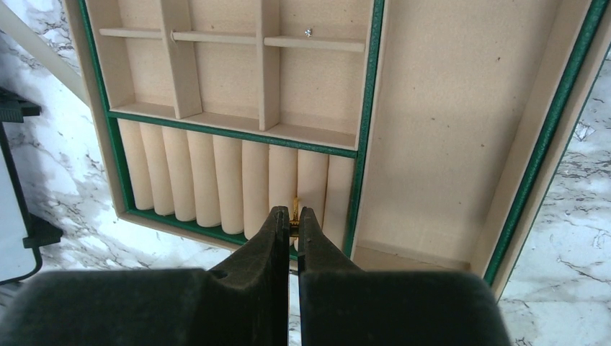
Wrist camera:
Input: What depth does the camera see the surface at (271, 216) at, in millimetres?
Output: 126 mm.
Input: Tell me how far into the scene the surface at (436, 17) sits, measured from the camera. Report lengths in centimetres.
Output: 12.0 cm.
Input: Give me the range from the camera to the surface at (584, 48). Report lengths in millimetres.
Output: 98 mm.
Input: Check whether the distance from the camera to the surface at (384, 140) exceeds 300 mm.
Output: No.
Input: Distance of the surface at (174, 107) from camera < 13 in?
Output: Yes.
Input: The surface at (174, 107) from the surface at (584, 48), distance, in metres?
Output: 0.181 m.
